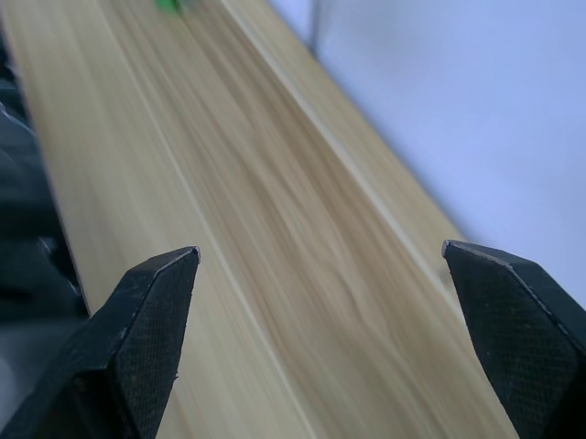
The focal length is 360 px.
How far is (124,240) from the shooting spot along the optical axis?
0.263m

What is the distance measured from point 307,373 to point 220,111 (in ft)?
0.773

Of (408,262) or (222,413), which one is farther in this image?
(408,262)

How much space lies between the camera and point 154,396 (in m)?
0.069

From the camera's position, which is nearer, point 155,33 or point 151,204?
point 151,204

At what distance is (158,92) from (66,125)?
0.085m

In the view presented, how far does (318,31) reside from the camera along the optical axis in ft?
1.318

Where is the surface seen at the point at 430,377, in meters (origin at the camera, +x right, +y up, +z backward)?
(0.093, -0.107, -0.238)

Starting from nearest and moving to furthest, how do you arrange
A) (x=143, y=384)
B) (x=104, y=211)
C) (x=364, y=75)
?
1. (x=143, y=384)
2. (x=104, y=211)
3. (x=364, y=75)

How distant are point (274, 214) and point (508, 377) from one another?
0.221 meters

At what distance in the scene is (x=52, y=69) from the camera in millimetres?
339

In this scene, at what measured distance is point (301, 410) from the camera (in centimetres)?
22.0

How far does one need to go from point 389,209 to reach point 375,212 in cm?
1.3

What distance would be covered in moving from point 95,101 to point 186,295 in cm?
30.4

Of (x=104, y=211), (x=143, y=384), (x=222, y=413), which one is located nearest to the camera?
(x=143, y=384)

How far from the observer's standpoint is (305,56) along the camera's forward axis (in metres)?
0.376

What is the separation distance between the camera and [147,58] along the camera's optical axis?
35.4cm

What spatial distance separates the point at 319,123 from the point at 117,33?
9.28 inches

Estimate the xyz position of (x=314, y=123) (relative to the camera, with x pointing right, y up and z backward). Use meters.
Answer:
(0.021, 0.089, -0.334)

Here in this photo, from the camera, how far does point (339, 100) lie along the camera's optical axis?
353 mm

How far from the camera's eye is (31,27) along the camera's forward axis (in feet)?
1.196

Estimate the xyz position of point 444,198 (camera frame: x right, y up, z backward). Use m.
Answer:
(0.141, 0.019, -0.330)

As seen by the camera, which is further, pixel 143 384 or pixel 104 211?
pixel 104 211
